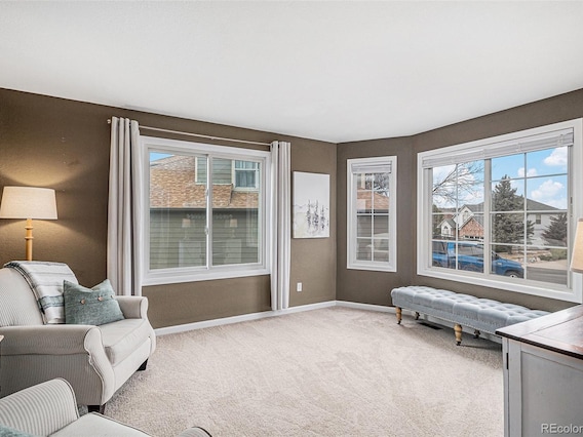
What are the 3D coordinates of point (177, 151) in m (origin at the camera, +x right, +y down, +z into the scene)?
(-1.37, -0.80, 3.99)

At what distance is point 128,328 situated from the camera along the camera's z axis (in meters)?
2.55

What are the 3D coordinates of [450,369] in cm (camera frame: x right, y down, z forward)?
(139, 133, 301)

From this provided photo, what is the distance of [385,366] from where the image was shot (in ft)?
9.99

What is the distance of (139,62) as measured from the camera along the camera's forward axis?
2549 millimetres

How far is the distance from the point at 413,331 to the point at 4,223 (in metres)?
4.40

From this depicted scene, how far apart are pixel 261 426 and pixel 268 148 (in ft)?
11.1

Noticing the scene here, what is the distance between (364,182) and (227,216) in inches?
84.9

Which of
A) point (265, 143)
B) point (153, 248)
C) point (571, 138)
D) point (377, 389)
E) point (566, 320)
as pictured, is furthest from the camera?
point (265, 143)

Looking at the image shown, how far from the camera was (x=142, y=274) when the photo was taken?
366 centimetres

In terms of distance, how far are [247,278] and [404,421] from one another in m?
2.65

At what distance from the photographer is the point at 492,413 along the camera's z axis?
2.33 metres

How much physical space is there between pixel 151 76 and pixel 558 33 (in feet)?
9.66

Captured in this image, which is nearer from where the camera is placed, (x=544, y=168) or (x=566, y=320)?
(x=566, y=320)

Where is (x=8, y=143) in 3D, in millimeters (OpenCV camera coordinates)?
(-2636, -703, 3043)

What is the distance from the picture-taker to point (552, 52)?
2456 millimetres

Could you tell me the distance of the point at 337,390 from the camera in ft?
8.55

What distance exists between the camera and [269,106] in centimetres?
357

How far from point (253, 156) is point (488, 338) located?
349 cm

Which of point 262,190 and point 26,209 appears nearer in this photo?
point 26,209

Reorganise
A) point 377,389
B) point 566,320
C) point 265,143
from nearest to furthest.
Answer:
point 566,320 < point 377,389 < point 265,143

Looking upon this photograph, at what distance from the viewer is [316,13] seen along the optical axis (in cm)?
195

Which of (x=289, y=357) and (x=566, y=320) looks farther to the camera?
(x=289, y=357)
